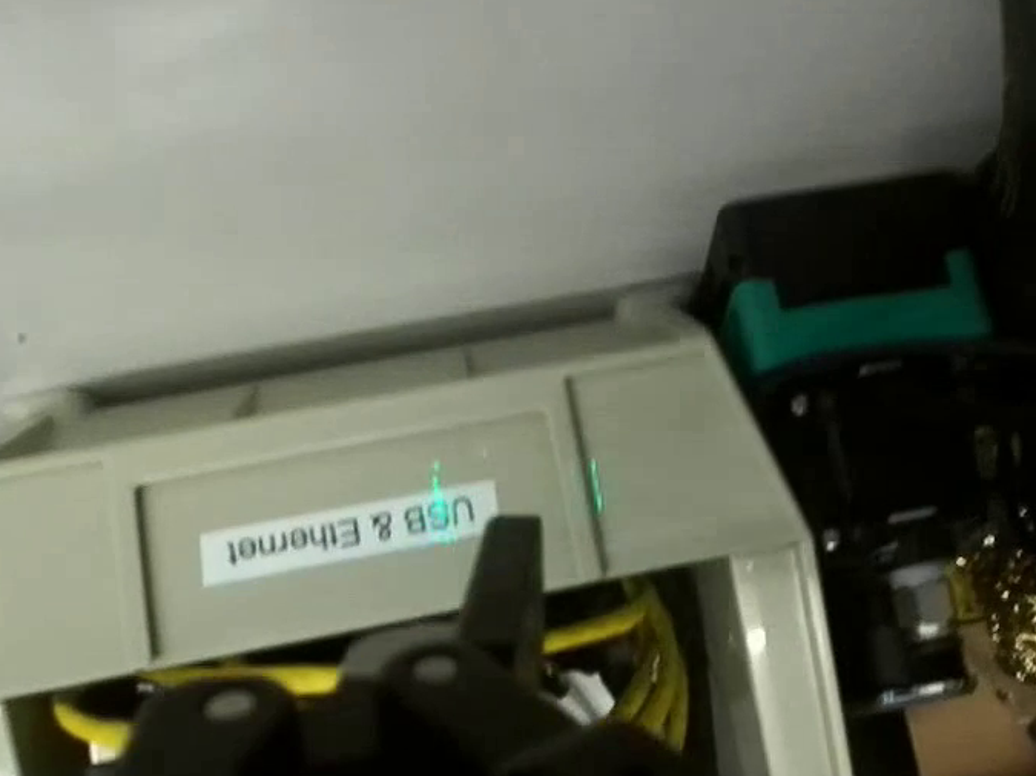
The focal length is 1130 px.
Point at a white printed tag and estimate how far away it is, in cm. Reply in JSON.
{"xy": [436, 517], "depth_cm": 27.0}
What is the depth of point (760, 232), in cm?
31.0
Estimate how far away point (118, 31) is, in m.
0.236
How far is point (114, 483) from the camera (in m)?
0.269
